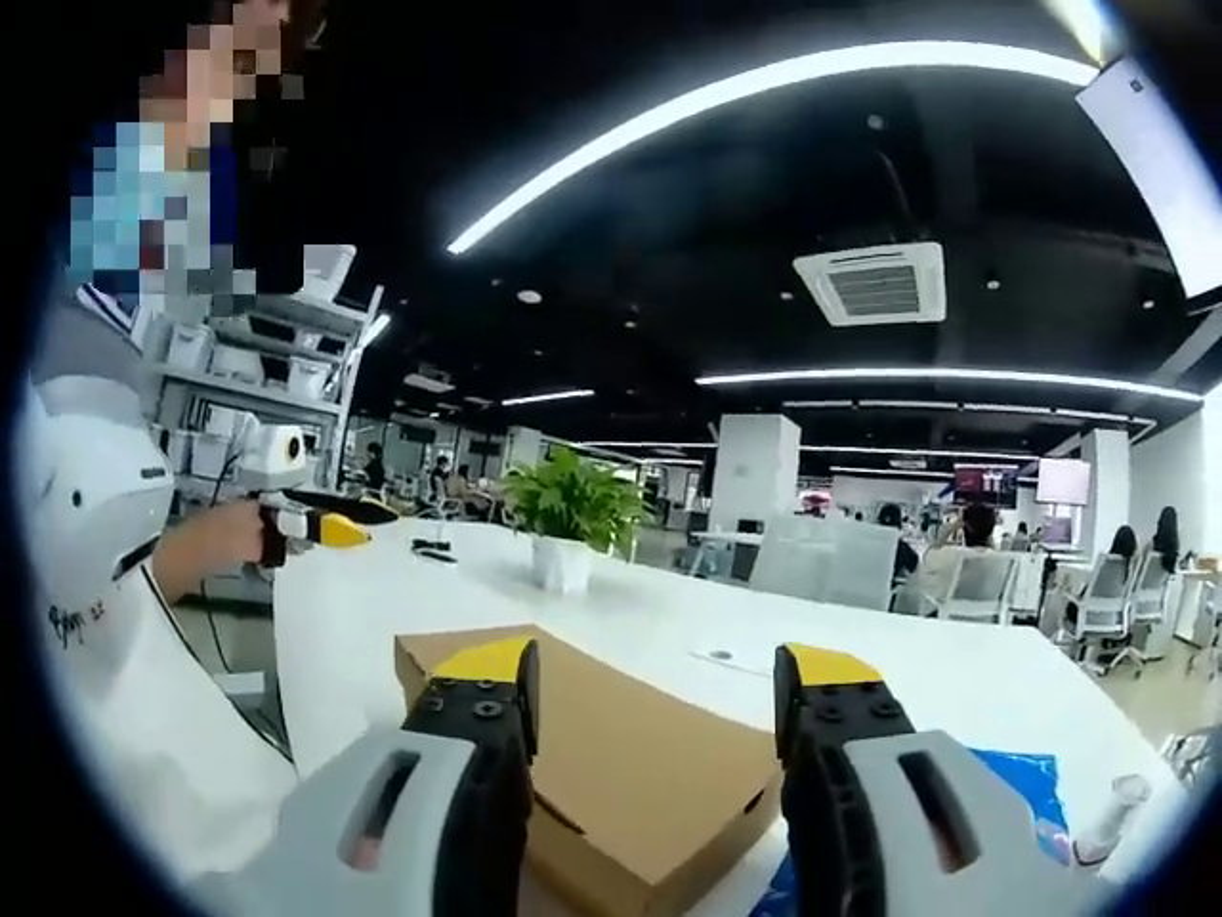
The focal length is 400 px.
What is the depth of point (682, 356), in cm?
419.6
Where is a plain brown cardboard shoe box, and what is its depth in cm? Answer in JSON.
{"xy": [663, 788], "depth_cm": 15.7}
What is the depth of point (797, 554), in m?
1.20
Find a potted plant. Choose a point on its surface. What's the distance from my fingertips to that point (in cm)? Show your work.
Where the fingertips would meet: pixel (677, 629), depth ≈ 12.8 cm
Potted plant: pixel (569, 505), depth ≈ 87.4 cm
Ahead = object depth − fingertip depth = 87.4 − 12.8 = 74.6 cm
Right of the fingertips ≈ -17.4 cm
Down from the fingertips ≈ 3.2 cm
Distance = √(ahead² + right² + down²) = √(74.6² + (-17.4)² + 3.2²) = 76.7 cm
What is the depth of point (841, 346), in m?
3.33
